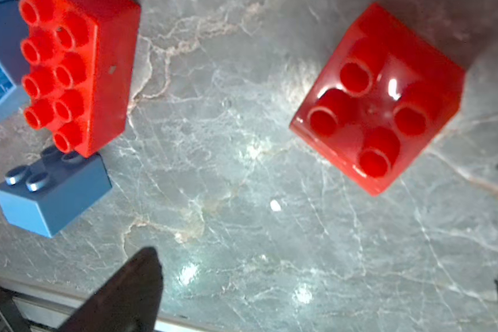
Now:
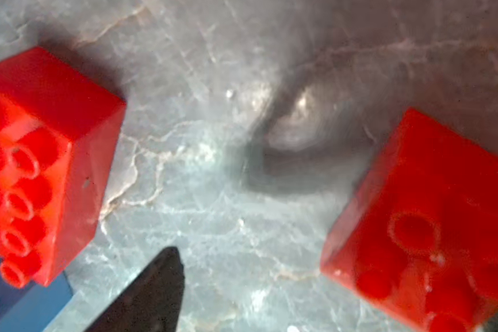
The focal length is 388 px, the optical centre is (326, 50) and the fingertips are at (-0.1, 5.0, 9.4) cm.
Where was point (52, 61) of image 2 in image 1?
out of view
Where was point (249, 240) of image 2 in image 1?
[235, 121]
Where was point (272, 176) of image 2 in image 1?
[247, 60]
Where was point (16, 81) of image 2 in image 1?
out of view
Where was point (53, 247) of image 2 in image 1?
[90, 119]
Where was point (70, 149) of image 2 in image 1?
[97, 31]
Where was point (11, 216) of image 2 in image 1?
[59, 89]
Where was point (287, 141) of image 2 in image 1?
[255, 26]
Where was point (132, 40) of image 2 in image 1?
out of view
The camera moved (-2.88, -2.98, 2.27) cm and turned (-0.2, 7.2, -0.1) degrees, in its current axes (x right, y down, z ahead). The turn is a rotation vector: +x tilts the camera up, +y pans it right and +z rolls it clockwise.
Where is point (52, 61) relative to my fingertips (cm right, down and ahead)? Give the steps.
Match in image 1: out of view, so can't triangulate
Estimated depth ≈ 11.1 cm
Right of the camera = (x − centre x) × depth / focal length = (52 − 326) × 11.1 / 388 = -7.8 cm
Down from the camera = (y − centre y) × depth / focal length = (61 − 50) × 11.1 / 388 = 0.3 cm
Offset = (right, down, depth) − fingertips = (-7.8, 0.3, 11.1) − (-0.1, 5.0, 9.4) = (-7.7, -4.7, 1.7) cm
Would the fingertips close on that exact spot? no
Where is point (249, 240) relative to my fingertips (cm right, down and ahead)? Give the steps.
Match in image 1: (235, 121)
Lens distortion: small
With the camera's turn undone = (235, 121) rotated by (0.2, -7.2, 0.1) degrees = (182, 122)
Parallax in y = 122 − 240 = -118 px
Pixels from centre = 122 − 50 = 72 px
Depth = (focal length × move down − pixels from centre × move ahead) / parallax = (388 × (-2.98) − 72 × 2.27) / (-118) = (-1156.24 − 163.44) / (-118) = -1319.68 / (-118) = 11.2 cm
Right of the camera ≈ -2.2 cm
Down from the camera ≈ 5.2 cm
Offset = (right, down, depth) − fingertips = (-2.2, 5.2, 11.2) − (-0.1, 5.0, 9.4) = (-2.1, 0.2, 1.8) cm
Would the fingertips close on that exact spot? no
